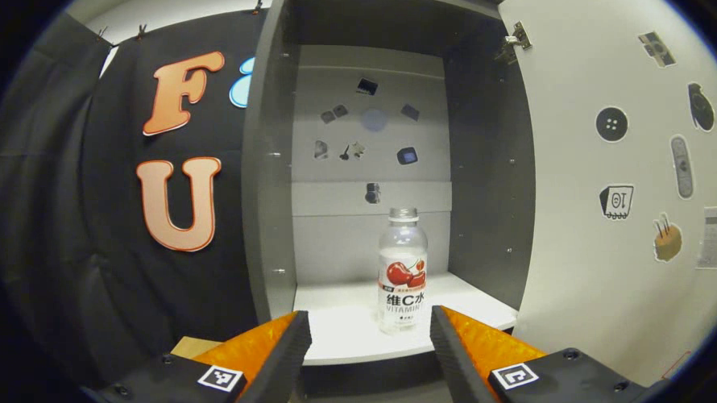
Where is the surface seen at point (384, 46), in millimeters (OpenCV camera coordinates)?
(57, -422, 522)

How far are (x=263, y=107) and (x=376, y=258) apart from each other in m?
0.435

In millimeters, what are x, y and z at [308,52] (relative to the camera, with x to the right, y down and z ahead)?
(-124, -394, 513)

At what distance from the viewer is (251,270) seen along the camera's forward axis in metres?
0.234

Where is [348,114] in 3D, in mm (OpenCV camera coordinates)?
(-24, -215, 546)

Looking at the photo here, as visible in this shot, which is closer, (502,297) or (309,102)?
(502,297)

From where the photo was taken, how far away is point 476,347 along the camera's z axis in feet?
0.309

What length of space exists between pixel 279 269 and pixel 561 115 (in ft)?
1.445

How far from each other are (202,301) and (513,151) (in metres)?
0.951

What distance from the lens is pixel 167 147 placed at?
63.9 centimetres

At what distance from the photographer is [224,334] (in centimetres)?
70.3

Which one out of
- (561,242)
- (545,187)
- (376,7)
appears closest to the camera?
(561,242)

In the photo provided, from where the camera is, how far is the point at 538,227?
12.07 inches

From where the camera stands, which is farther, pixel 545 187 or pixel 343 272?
pixel 343 272

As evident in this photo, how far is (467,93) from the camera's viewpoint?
479 mm

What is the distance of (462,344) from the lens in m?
0.100

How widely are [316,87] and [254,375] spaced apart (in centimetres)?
58.5

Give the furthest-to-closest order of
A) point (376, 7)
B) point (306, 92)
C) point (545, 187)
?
point (306, 92), point (376, 7), point (545, 187)

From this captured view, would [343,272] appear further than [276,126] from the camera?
Yes

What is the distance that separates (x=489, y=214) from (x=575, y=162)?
22.3cm

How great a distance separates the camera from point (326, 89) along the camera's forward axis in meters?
0.533

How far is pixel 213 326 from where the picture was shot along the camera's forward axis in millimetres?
694

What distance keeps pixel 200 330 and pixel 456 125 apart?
3.505 feet
